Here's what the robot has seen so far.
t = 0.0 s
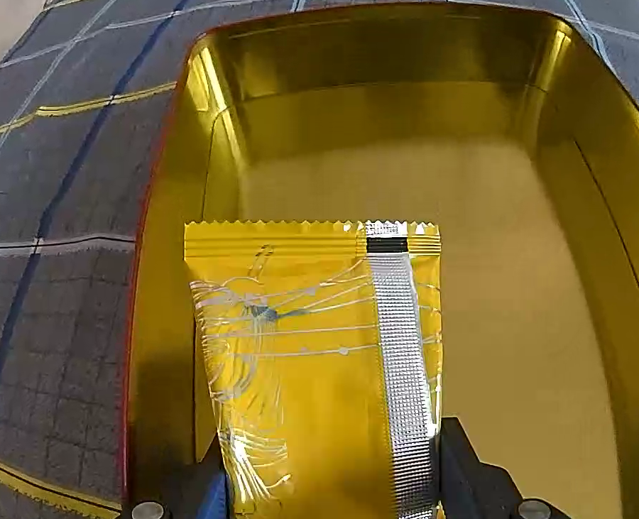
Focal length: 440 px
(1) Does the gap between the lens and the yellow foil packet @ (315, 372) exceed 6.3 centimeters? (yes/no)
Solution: Yes
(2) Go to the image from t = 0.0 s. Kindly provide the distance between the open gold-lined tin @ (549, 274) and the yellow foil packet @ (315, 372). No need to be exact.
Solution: 10 centimeters
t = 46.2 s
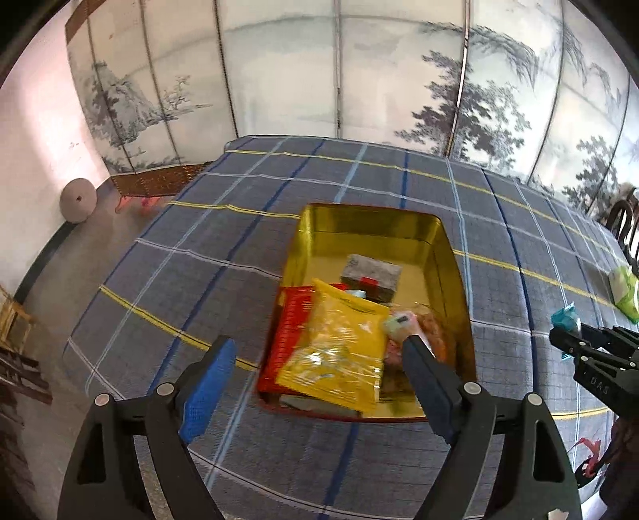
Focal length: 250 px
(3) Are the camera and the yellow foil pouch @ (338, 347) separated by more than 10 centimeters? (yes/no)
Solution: Yes
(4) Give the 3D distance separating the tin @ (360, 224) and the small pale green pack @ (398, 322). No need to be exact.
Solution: 16 centimeters
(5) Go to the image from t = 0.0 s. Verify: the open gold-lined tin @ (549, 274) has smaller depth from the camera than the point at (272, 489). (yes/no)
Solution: No
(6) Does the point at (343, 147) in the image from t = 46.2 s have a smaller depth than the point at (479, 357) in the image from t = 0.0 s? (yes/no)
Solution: No
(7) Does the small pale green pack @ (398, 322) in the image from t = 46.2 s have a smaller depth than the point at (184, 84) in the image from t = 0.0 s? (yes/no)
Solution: No
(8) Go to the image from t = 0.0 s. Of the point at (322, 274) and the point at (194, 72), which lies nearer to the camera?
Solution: The point at (322, 274)
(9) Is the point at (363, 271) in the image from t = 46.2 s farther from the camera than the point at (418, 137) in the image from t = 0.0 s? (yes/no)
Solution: Yes
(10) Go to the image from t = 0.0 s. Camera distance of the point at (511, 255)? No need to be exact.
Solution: 16 centimeters
